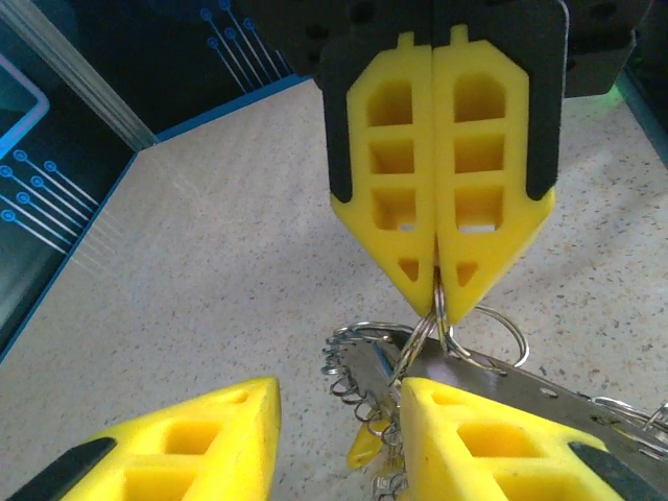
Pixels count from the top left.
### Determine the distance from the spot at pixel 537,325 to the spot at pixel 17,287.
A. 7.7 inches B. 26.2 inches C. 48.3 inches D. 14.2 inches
B.

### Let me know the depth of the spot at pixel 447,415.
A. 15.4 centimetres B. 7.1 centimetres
B.

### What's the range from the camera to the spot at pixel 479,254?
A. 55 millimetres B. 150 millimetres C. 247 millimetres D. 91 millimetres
D.

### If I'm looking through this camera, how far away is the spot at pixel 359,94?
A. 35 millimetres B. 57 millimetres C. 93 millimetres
C.

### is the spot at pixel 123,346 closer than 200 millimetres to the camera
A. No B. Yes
A.

